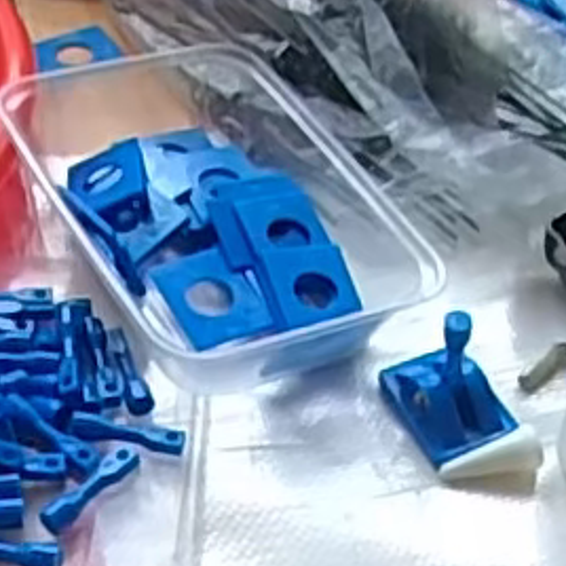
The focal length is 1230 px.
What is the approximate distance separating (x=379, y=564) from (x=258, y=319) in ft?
0.35

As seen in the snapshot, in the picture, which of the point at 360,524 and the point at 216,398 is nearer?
the point at 360,524

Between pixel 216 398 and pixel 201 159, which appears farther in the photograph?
pixel 201 159

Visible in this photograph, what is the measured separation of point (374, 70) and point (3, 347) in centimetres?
18.2

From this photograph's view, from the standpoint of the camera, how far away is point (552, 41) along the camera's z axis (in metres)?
0.54

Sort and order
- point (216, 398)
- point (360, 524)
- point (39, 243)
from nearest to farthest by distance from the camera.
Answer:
point (360, 524)
point (216, 398)
point (39, 243)

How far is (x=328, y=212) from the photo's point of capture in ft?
1.64

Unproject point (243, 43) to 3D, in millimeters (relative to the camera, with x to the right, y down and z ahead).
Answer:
(-16, -102, 523)

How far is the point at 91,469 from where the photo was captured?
398 mm

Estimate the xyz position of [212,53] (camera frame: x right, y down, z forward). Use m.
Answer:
(-0.031, -0.100, 0.539)

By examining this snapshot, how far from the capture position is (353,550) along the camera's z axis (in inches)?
15.12

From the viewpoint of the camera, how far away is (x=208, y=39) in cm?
54.4

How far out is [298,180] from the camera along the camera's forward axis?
1.653 feet

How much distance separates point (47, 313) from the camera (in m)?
0.44

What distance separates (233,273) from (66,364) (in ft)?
0.25

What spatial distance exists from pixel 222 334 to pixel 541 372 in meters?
0.12

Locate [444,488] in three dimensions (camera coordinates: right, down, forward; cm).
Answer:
(5.4, 6.9, 41.1)

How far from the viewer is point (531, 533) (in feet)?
1.32

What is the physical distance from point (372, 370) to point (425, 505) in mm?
64

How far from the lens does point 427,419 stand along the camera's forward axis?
0.42m

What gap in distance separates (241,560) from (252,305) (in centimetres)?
10.4

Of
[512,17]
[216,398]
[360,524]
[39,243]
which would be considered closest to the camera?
[360,524]
